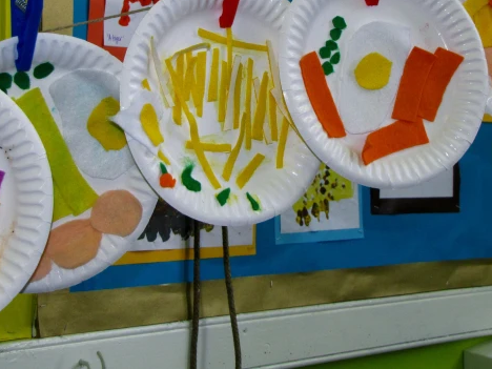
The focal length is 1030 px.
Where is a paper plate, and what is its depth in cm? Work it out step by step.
Pixel: (128, 177)
Opposite edges: (42, 34), (114, 261)
Span in pixels = √((114 - 42)² + (261 - 34)²) = 238 px
Real span ≈ 16.3 cm
Depth = focal length · real span / span in pixels = 1030 · 16.3 / 238 = 70.5 cm
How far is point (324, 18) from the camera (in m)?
0.73
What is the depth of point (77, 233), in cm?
69.6
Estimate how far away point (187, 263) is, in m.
0.88
